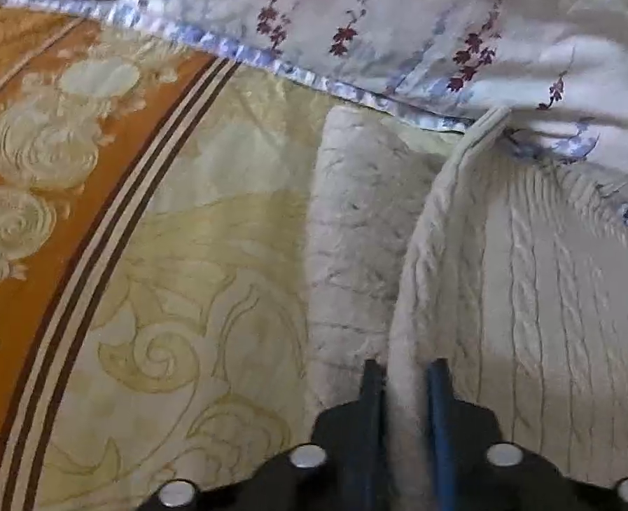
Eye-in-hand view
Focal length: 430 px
how much further is the spot at <574, 133> than the spot at <608, 447> from the cam
In mm, please. Roughly is fine. Don't use digits. -> eighty-two millimetres
What distance is there between the spot at <75, 59> and the spot at <608, 447>? In mm, please. Roughly is fine. Don't use digits. -> three hundred seventeen millimetres
I want to know how far the spot at <317, 195> is from the camera. In mm, please. Roughly is fine. Don't use digits. -> one hundred sixty-eight millimetres
